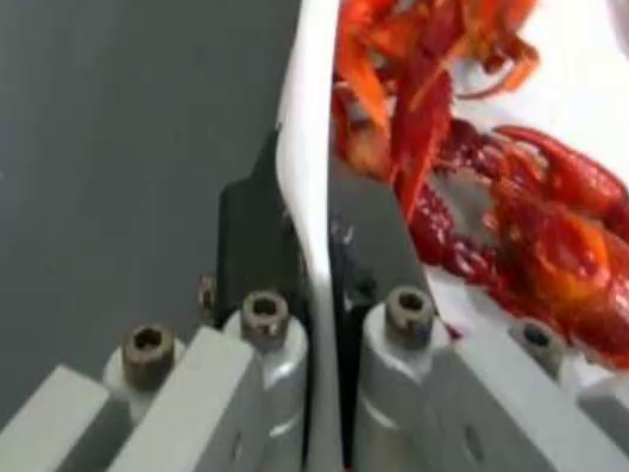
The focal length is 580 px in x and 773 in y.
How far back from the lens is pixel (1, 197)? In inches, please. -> About 6.0 in from the camera.
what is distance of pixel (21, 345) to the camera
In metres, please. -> Looks like 0.148 m.
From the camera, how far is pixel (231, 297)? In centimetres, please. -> Estimated at 10.5 cm.
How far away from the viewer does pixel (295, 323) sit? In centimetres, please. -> Its depth is about 10.5 cm.
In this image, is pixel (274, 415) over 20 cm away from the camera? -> no
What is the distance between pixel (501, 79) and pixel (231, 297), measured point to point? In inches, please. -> Roughly 4.9 in.
